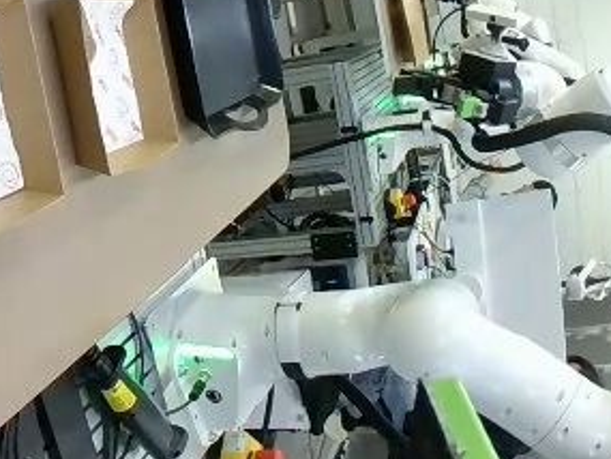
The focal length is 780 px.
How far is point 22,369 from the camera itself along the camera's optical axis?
502 millimetres

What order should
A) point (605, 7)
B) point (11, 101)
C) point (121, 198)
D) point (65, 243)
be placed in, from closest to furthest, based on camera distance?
point (11, 101)
point (65, 243)
point (121, 198)
point (605, 7)

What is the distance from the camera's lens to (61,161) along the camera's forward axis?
0.565m

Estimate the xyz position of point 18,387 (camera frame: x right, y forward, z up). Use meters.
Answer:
(-0.192, 0.494, -0.110)

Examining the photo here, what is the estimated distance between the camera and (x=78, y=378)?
2.625 ft

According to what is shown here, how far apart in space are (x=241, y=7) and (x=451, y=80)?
28.0 centimetres

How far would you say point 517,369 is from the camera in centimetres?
86.2

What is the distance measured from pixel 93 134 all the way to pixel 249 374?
51.7 cm

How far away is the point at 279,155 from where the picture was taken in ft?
3.504

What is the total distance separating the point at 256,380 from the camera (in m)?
1.028

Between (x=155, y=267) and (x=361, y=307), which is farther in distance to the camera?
(x=361, y=307)

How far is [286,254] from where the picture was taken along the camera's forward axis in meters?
2.592

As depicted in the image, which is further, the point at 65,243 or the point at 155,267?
the point at 155,267

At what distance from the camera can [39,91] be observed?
0.494 m

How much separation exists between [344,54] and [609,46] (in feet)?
8.528

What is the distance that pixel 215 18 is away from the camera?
0.861 metres

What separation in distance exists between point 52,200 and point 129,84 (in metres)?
0.203

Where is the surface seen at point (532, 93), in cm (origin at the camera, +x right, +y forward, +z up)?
(29.7, 96.9, 17.1)

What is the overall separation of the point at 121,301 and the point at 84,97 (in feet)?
0.569

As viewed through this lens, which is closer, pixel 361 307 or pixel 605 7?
pixel 361 307

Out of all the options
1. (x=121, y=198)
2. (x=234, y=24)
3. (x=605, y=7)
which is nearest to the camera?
(x=121, y=198)

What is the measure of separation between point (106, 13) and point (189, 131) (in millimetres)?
191

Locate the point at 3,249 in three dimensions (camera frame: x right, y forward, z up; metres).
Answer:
(-0.201, 0.492, -0.016)
